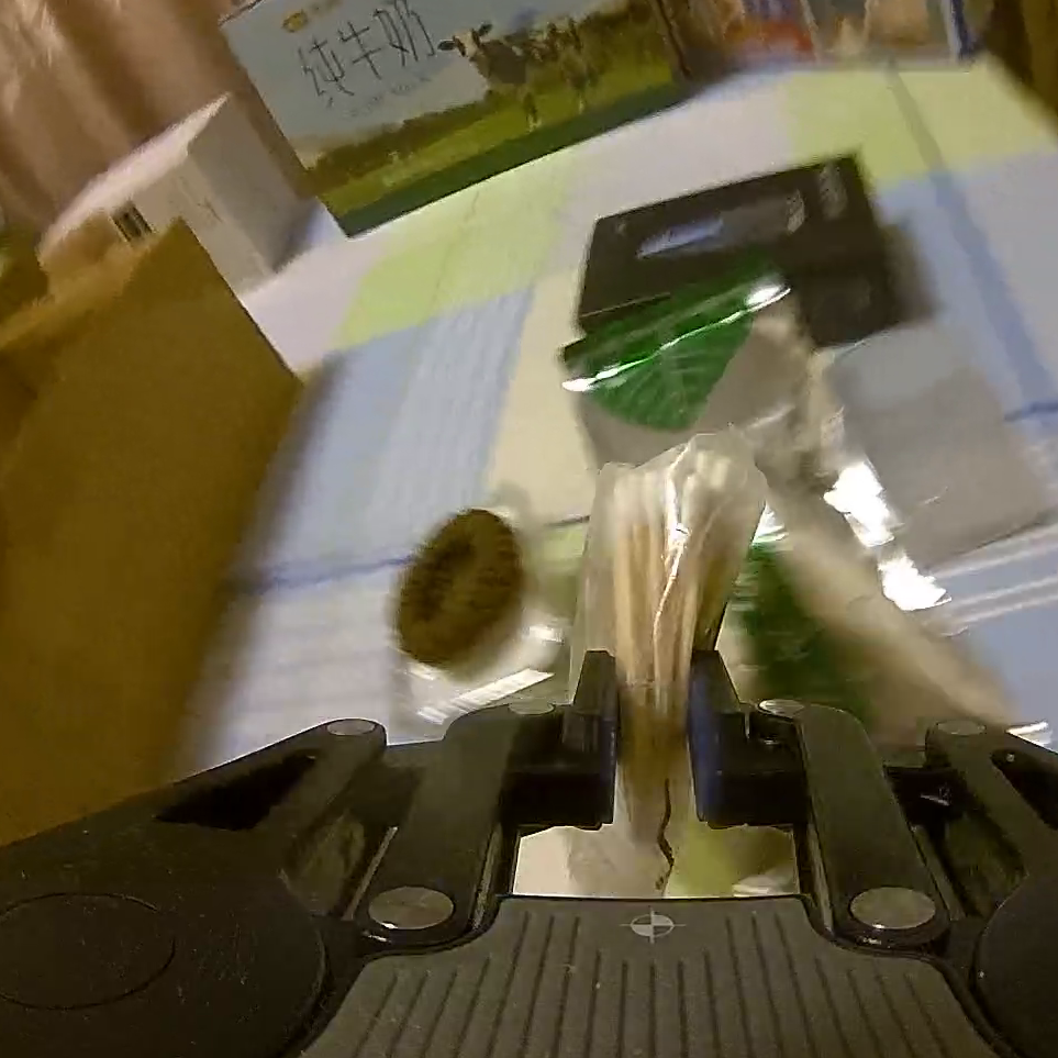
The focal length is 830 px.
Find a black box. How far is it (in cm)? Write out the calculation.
Pixel: (808, 222)
Edge pixels: (579, 303), (885, 241)
Apparent size = sqrt((885 - 579)**2 + (303 - 241)**2) = 312 px
Physical size ~ 12.4 cm
Depth = focal length * physical size / apparent size = 830 * 12.4 / 312 = 33.0 cm
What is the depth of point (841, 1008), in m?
0.046
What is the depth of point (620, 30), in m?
0.492
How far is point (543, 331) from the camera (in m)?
0.402
